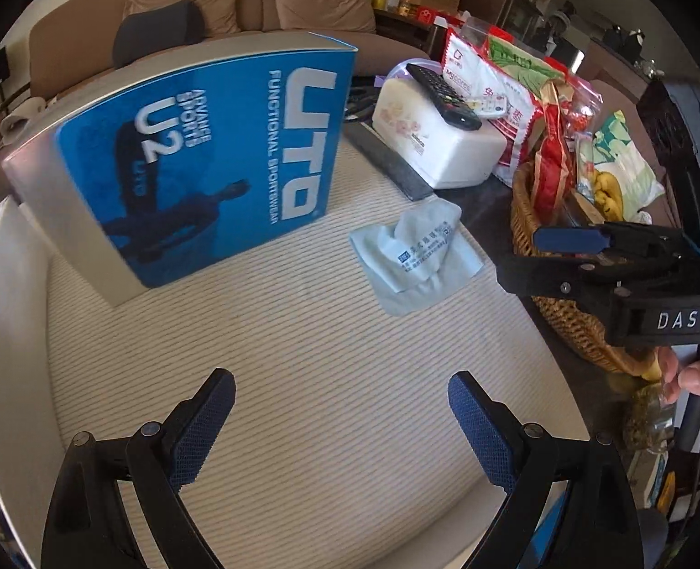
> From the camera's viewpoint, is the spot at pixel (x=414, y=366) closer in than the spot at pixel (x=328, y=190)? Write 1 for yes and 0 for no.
1
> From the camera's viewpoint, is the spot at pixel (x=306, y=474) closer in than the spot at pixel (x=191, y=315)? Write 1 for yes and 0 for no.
1
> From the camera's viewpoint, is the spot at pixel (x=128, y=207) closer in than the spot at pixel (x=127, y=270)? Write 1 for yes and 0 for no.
1
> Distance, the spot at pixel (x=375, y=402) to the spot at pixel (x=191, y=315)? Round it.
About 16 centimeters.
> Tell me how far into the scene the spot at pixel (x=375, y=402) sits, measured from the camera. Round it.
It's 20 centimeters away.
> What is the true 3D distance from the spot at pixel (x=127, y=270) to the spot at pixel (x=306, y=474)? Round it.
Best guess: 21 centimeters.
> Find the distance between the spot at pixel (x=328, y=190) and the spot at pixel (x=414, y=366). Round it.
17 centimeters
